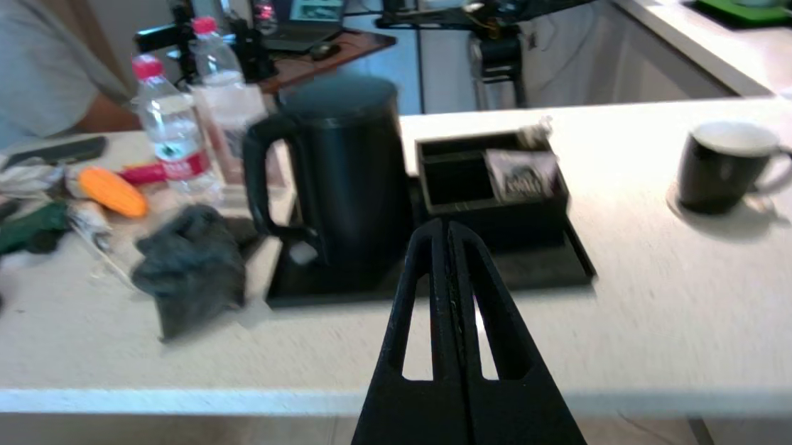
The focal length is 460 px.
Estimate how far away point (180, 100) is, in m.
0.588
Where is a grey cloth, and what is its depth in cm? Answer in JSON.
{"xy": [30, 77], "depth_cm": 89.8}
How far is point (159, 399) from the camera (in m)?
0.447
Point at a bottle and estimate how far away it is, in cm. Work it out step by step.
Location: (166, 108)
Edge pixels: (151, 139), (196, 122)
Span in the image = √((196 − 151)² + (139 − 122)²) = 48 px
Real span ≈ 6.0 cm
Distance from the camera = focal length × real span ÷ span in the image = 460 × 6.0 ÷ 48 = 57.5 cm
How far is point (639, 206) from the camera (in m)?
0.565
